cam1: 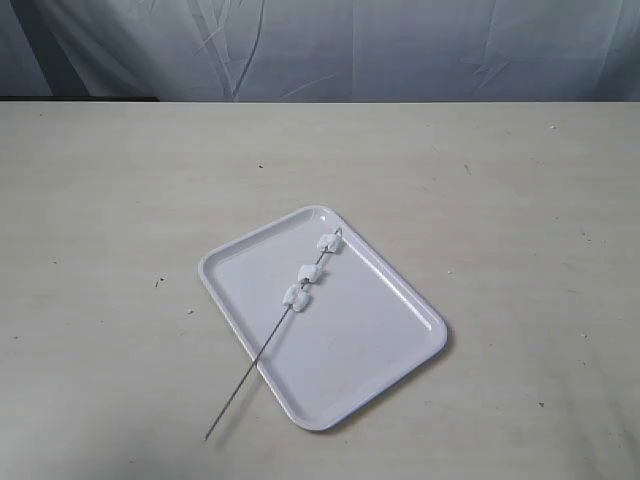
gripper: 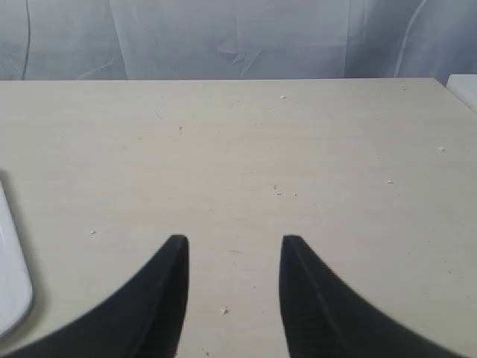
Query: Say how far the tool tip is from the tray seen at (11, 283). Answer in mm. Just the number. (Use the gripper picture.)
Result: 274
